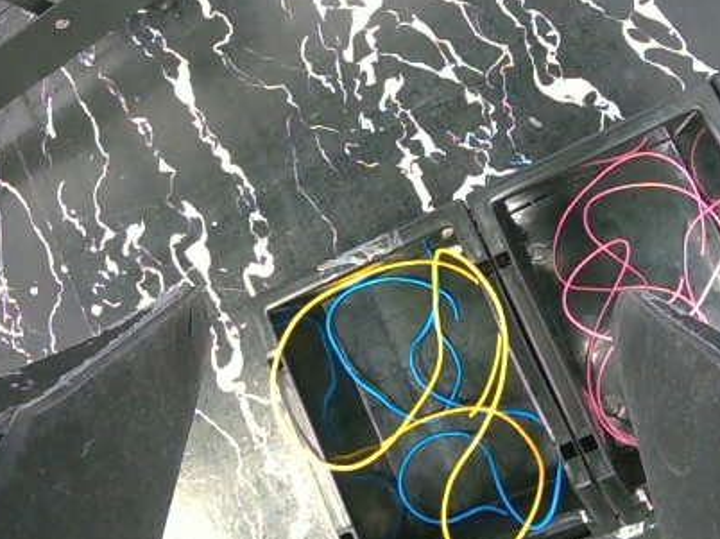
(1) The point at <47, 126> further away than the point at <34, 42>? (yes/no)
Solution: yes
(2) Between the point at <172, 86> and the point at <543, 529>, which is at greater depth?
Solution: the point at <172, 86>
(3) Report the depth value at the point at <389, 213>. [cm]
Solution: roughly 41 centimetres
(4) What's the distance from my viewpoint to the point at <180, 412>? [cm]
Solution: roughly 14 centimetres
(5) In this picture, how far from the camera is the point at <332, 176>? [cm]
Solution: roughly 42 centimetres
